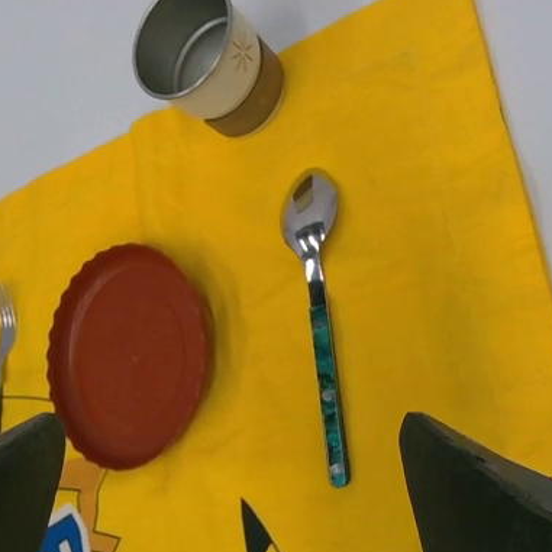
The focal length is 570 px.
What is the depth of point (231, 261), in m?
0.41
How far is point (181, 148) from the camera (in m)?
0.45
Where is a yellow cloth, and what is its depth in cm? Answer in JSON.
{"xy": [449, 333], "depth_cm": 33.1}
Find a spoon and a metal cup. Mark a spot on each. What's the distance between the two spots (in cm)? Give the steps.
Spoon: pixel (310, 210), depth ≈ 37.7 cm
Metal cup: pixel (194, 52), depth ≈ 39.7 cm
Offset in the image plane ≈ 14.1 cm
Depth offset = 39.7 - 37.7 = 2.0 cm
Total distance = √(offset in the image plane² + depth offset²) = √(14.1² + 2.0²) = 14.2 cm
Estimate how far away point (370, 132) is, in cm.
36.7
